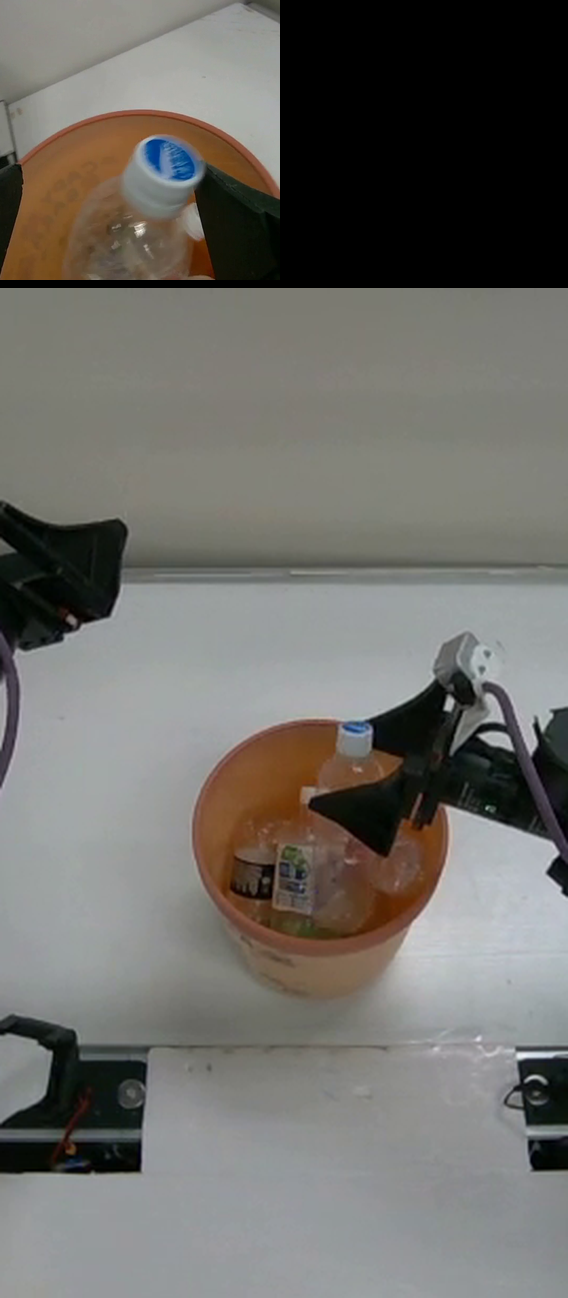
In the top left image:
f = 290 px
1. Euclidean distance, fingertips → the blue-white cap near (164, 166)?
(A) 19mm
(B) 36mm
B
